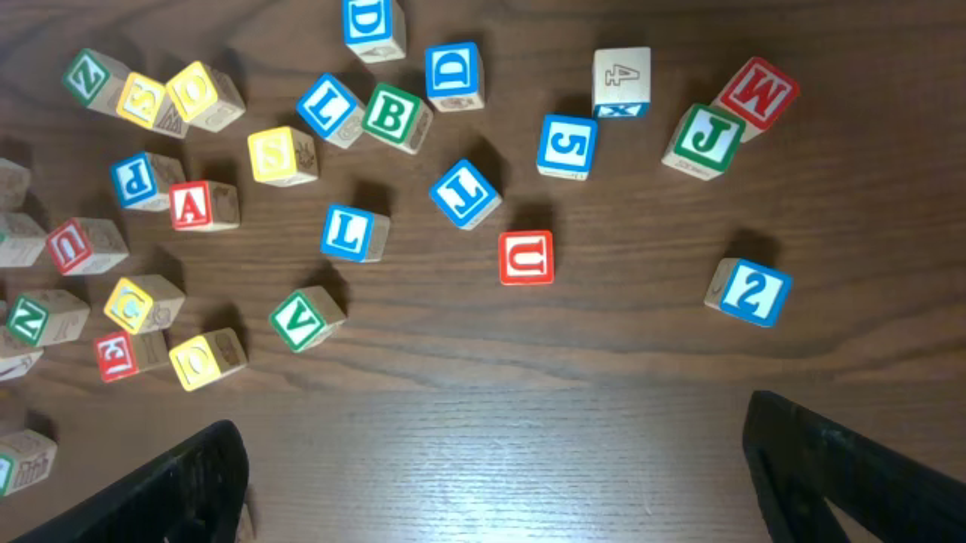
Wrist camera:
Q: fingertip offset to the pale yellow-faced cube at [279, 145] in gripper frame? -> Shift 12.5 cm to the left, 1.5 cm up and 23.6 cm forward.
